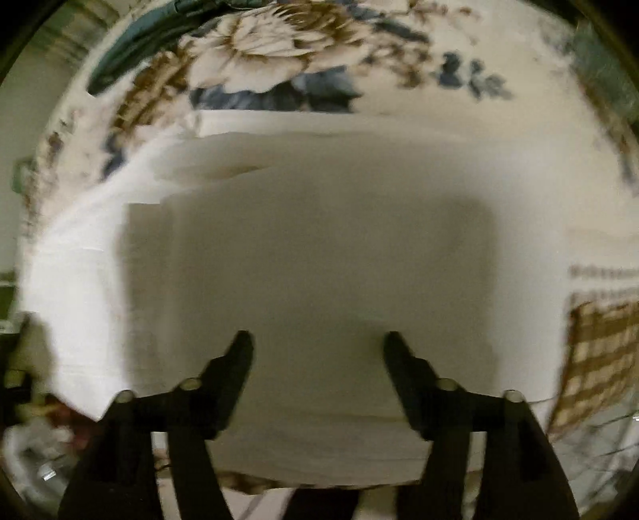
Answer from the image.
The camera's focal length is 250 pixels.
depth at pixel column 206, row 415: 0.061 metres
floral-and-check bedsheet position in the image: column 280, row 59
nearest to cam (pixel column 168, row 103|pixel column 188, row 397): pixel column 188, row 397
